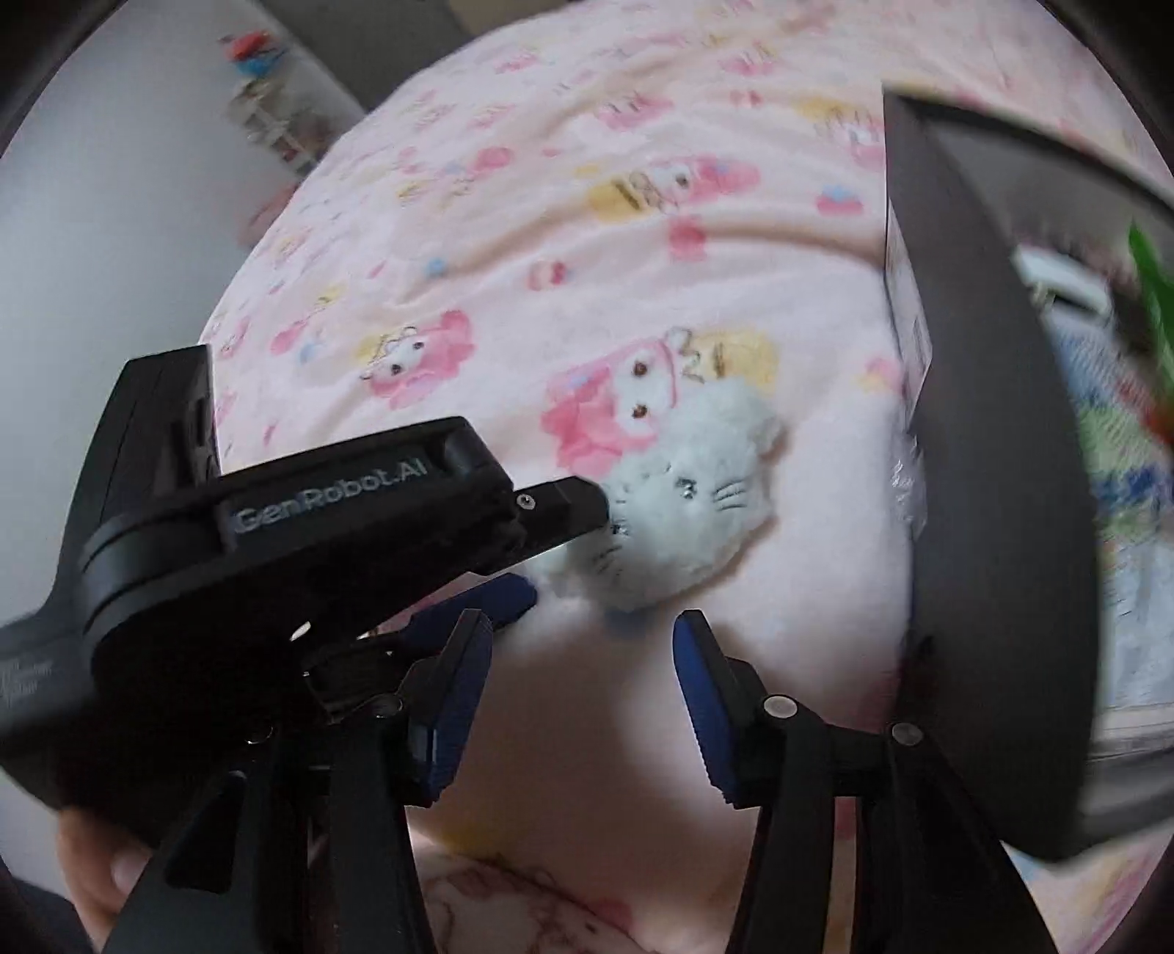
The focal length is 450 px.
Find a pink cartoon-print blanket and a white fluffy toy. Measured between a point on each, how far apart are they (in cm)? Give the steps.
Pink cartoon-print blanket: pixel (617, 207), depth ≈ 24.1 cm
White fluffy toy: pixel (687, 501), depth ≈ 13.6 cm
Offset across the image ≈ 18.4 cm
Depth offset = 24.1 - 13.6 = 10.5 cm
Distance = √(offset across the image² + depth offset²) = √(18.4² + 10.5²) = 21.2 cm
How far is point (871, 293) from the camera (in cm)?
16.5
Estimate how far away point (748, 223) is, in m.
0.198
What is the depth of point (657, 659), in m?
0.144
